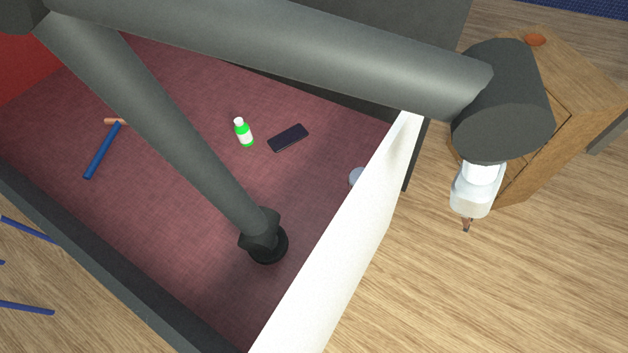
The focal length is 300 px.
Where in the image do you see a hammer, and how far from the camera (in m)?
(104, 146), 1.083 m

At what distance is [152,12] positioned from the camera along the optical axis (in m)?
0.256

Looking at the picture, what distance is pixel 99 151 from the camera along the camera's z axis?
1.069 m

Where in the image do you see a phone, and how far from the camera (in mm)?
(287,138), 1050 mm

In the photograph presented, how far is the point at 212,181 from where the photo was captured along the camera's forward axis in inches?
20.56

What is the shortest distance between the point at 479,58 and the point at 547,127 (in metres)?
0.093

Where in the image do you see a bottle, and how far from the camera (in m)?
(243,132), 0.994 m

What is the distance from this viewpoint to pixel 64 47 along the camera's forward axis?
0.303m

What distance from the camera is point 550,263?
1.531 m

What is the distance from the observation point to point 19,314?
63.78 inches

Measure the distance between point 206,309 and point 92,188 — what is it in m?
0.611

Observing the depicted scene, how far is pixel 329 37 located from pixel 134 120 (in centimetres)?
28.1

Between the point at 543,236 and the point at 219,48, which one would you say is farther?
the point at 543,236

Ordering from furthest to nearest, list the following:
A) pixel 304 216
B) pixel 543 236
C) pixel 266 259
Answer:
1. pixel 543 236
2. pixel 304 216
3. pixel 266 259

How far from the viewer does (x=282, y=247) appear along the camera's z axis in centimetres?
80.8

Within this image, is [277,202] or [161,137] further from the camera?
[277,202]

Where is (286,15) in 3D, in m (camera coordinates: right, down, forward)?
(-0.024, -0.142, 0.262)

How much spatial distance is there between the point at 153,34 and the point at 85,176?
97.9 cm

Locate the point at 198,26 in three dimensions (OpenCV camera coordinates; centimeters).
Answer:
(-10.1, -13.1, 26.1)

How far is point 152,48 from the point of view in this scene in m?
1.434
